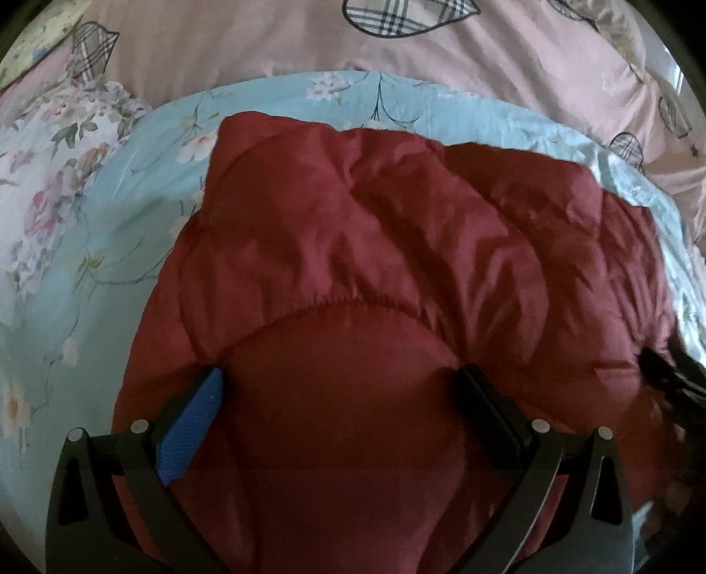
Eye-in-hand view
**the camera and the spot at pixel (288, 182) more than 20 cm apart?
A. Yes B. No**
B. No

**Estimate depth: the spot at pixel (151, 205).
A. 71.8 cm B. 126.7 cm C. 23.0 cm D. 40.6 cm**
C. 23.0 cm

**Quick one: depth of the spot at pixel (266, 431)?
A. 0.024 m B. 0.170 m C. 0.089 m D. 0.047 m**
C. 0.089 m

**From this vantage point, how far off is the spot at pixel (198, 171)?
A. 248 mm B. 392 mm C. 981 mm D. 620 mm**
A. 248 mm

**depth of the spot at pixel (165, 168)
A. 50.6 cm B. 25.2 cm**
B. 25.2 cm

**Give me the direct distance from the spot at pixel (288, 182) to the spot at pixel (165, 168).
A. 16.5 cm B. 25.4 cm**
B. 25.4 cm

